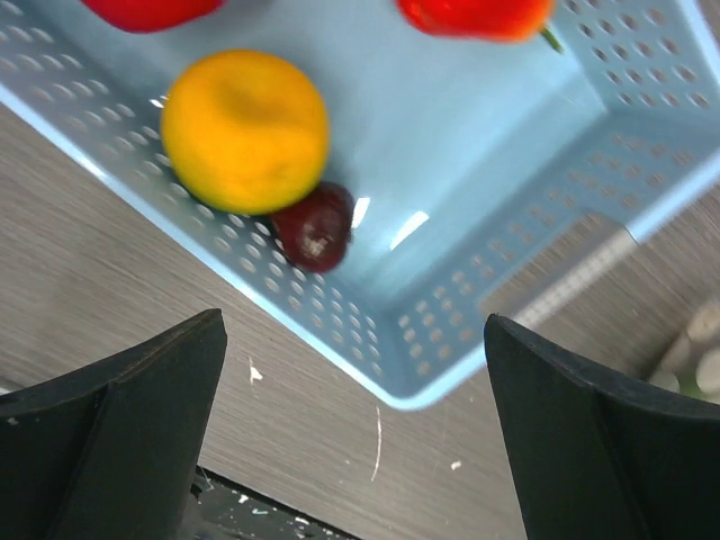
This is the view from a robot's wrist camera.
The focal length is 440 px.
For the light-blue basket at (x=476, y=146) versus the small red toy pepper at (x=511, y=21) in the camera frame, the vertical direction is down.
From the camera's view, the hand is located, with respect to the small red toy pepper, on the left.
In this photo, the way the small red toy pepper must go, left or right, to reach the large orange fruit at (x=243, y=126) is left.
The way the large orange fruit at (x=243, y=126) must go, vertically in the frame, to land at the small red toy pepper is up.
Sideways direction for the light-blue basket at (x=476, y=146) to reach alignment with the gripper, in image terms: left.
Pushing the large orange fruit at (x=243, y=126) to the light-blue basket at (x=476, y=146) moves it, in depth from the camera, farther
